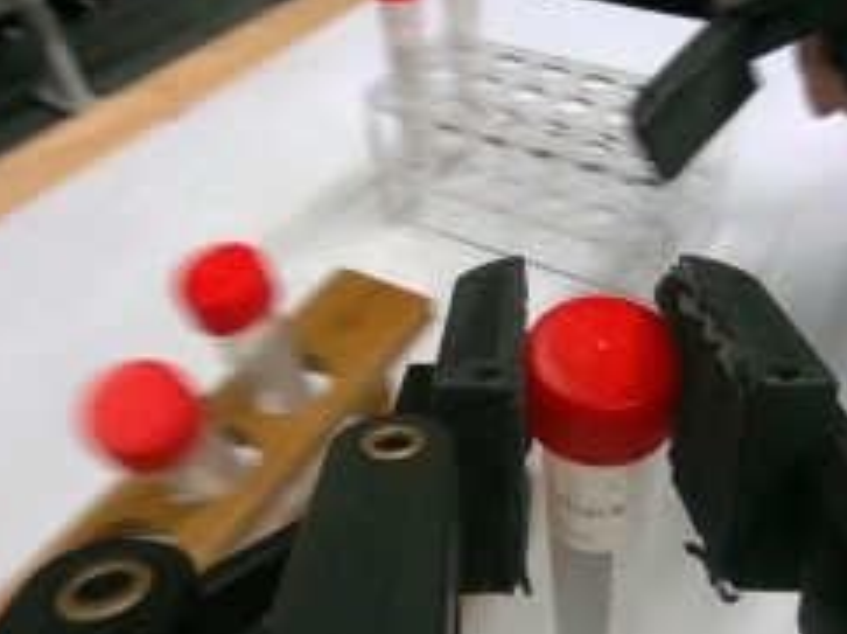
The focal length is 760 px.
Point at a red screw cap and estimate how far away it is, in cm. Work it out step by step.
Location: (603, 355)
Edge pixels: (602, 299), (602, 464)
Apparent span = 464 - 299 = 165 px
True span ≈ 1.9 cm
Distance from the camera = focal length × true span / apparent span = 760 × 1.9 / 165 = 8.8 cm
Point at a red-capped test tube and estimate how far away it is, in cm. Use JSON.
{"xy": [232, 292], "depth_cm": 16.6}
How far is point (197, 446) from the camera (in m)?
0.155
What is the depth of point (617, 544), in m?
0.108
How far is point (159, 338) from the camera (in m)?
0.341
